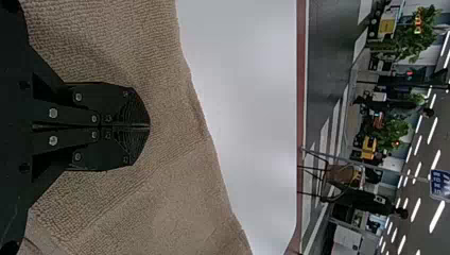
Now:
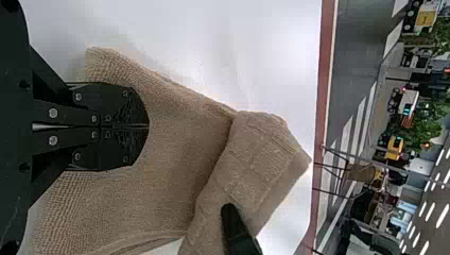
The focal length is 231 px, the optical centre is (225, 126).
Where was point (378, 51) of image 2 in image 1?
[348, 56]
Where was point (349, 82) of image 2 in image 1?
[324, 85]
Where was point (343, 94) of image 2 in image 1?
[318, 97]
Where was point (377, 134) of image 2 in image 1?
[352, 135]
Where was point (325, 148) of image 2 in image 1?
[305, 150]
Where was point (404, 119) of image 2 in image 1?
[376, 120]
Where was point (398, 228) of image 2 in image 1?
[377, 225]
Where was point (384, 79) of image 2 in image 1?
[355, 82]
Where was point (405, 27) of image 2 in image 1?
[370, 33]
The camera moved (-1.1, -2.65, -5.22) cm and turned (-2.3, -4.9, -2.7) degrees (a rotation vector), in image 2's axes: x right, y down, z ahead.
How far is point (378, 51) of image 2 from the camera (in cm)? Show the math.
In image 1: (348, 56)
Lens distortion: small
Corrected for the turn = (348, 56) rotated by (2.3, 4.9, 2.7) degrees = (380, 49)
Parallax in x = 380 - 378 = 2 px, too small to triangulate
Estimated depth: about 503.0 cm
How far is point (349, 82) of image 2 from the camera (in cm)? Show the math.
In image 1: (324, 85)
Lens distortion: small
Corrected for the turn = (324, 85) rotated by (2.3, 4.9, 2.7) degrees = (351, 79)
Parallax in y = 79 - 82 = -3 px, too small to triangulate
Estimated depth: about 391.1 cm
